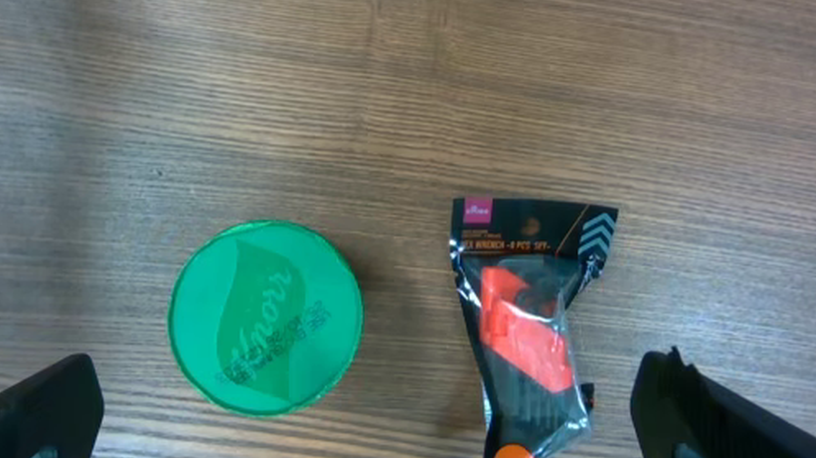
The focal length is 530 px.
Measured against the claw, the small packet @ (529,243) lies right.
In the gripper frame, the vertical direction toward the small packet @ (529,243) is down.
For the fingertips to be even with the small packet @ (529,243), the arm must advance 6 in.
